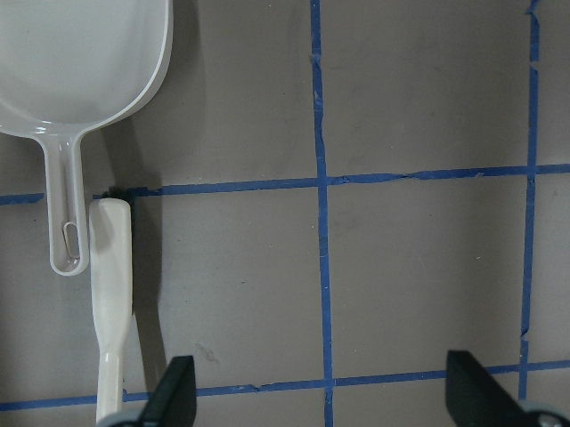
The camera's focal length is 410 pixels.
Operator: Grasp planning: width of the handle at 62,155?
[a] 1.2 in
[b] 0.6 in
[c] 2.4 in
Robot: [a]
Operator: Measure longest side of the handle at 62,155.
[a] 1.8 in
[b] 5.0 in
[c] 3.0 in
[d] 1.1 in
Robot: [b]
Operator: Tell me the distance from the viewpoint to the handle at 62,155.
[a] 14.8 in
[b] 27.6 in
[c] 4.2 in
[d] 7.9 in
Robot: [a]
